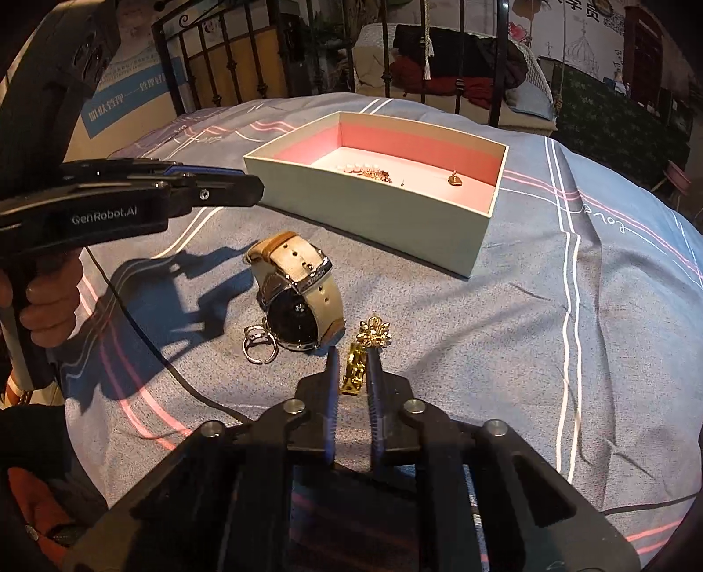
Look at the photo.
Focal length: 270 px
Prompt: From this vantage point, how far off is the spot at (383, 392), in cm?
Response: Roughly 8.7 centimeters.

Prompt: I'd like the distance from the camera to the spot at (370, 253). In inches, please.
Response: 7.1 inches.

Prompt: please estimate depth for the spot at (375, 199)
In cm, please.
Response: About 16.1 centimeters.

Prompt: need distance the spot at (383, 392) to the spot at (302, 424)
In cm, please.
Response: Approximately 3.0 centimeters.

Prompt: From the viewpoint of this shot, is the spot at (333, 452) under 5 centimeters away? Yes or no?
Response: No.

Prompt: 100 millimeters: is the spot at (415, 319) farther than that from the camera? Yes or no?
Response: Yes.

